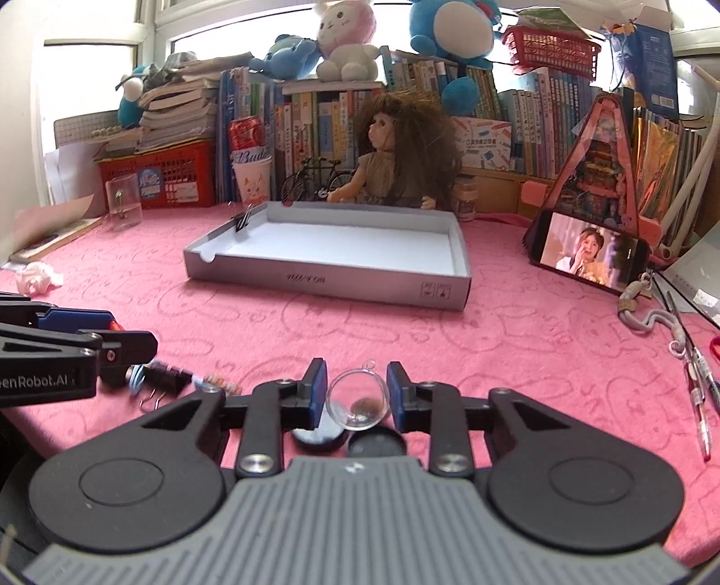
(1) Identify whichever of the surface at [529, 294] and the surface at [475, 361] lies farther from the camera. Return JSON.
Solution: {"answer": "surface at [529, 294]"}
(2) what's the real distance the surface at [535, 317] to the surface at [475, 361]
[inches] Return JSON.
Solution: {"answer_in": 4.0}
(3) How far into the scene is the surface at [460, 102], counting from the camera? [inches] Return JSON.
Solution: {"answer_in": 21.3}
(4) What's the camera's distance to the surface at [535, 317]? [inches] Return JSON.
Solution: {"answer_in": 11.5}
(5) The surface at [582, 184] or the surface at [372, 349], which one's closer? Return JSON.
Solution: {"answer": "surface at [372, 349]"}
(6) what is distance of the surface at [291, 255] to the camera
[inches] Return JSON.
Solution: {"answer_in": 16.2}
